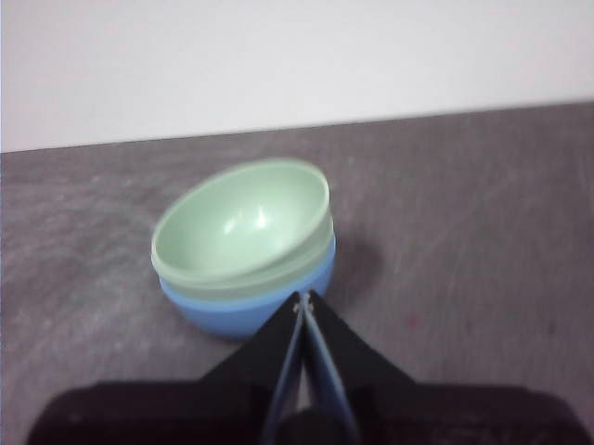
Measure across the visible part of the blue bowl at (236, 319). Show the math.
Real size ≈ 10.6 cm
Edges: (181, 313), (329, 279)
Apparent size = √((329 - 181)² + (313 - 279)²) = 152 px
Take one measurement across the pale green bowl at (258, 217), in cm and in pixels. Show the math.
Real size ≈ 13.2 cm
Edges: (152, 241), (329, 205)
Apparent size = √((329 - 152)² + (241 - 205)²) = 181 px
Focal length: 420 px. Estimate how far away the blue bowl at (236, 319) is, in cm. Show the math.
Distance = focal length × real size / apparent size = 420 × 10.6 / 152 = 29.3 cm
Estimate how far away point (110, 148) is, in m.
0.835
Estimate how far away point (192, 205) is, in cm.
34.7
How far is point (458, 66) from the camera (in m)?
0.662
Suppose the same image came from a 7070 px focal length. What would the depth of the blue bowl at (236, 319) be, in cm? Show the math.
Distance = focal length × real size / apparent size = 7070 × 10.6 / 152 = 493.0 cm
